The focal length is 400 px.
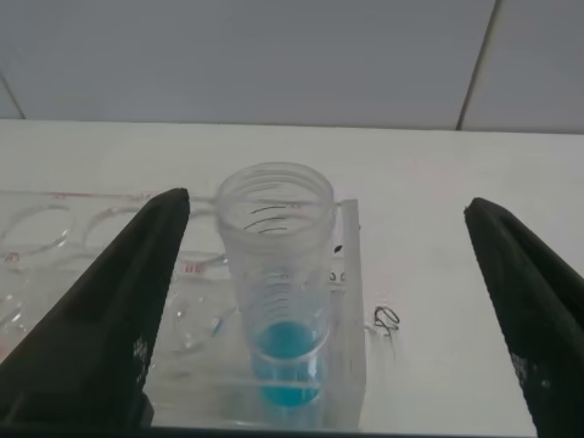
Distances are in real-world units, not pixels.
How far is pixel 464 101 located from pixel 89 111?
0.329m

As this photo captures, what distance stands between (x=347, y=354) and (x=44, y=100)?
345 millimetres

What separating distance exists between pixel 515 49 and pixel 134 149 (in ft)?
1.018

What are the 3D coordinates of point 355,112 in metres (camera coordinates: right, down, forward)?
(0.055, -0.091, 0.340)

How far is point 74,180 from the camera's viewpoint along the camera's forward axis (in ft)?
1.006

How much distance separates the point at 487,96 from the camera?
319 mm

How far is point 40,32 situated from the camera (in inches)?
12.36

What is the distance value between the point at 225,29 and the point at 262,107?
6.9 cm

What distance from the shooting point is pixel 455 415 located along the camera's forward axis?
0.175m

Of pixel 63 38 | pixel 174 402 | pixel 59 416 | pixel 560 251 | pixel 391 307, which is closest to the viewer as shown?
pixel 59 416

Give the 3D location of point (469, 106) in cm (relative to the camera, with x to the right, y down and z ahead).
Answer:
(14.7, -9.3, 32.7)

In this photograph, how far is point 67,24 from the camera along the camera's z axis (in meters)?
0.308

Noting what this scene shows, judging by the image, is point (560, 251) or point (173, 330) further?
point (560, 251)

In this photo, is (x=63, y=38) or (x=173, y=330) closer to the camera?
(x=173, y=330)

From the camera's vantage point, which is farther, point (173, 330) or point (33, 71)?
point (33, 71)

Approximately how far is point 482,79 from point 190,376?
29.8cm

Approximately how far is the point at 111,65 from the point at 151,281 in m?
0.300

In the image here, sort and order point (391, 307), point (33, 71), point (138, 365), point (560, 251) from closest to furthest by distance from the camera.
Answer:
point (138, 365), point (391, 307), point (560, 251), point (33, 71)

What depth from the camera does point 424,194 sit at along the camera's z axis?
285mm

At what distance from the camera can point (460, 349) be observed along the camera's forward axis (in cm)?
19.9

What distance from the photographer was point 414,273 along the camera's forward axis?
234 mm

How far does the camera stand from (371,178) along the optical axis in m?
0.299

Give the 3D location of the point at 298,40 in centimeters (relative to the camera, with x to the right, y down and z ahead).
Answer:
(0.5, -13.6, 30.2)
